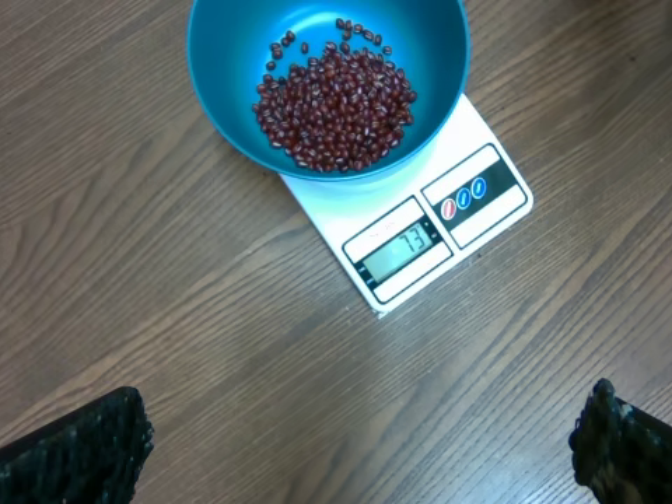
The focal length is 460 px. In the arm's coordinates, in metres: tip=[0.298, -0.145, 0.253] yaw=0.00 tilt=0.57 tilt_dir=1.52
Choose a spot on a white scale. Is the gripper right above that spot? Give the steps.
White scale: at (405, 221)
Spot straight below the gripper: (358, 334)
Error right in the image ~ 0.034 m
Error up in the image ~ 0.086 m
Image right, in the arm's axes = (cos(yaw), sin(yaw)) = (cos(0.00), sin(0.00)) = (1.000, 0.000)
Image up, in the arm's axes = (-sin(yaw), cos(yaw)) = (0.000, 1.000)
Move = error right * image right + error up * image up = 0.034 * (1.000, 0.000) + 0.086 * (0.000, 1.000) = (0.034, 0.086) m
New position = tip + move = (0.298, -0.145) + (0.034, 0.086) = (0.332, -0.059) m
Length of the move = sqrt(0.034**2 + 0.086**2) = 0.092 m
Lined up (within 0.02 m)? 0.092 >= 0.02, so no
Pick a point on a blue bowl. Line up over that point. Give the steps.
Blue bowl: at (234, 25)
Spot straight below the gripper: (358, 334)
Error right in the image ~ -0.086 m
Error up in the image ~ 0.208 m
Image right, in the arm's axes = (cos(yaw), sin(yaw)) = (cos(0.00), sin(0.00)) = (1.000, 0.000)
Image up, in the arm's axes = (-sin(yaw), cos(yaw)) = (0.000, 1.000)
Move = error right * image right + error up * image up = -0.086 * (1.000, 0.000) + 0.208 * (0.000, 1.000) = (-0.086, 0.208) m
New position = tip + move = (0.298, -0.145) + (-0.086, 0.208) = (0.212, 0.063) m
Length of the move = sqrt((-0.086)**2 + 0.208**2) = 0.225 m
Already lined up (within 0.02 m)? 0.225 >= 0.02, so no
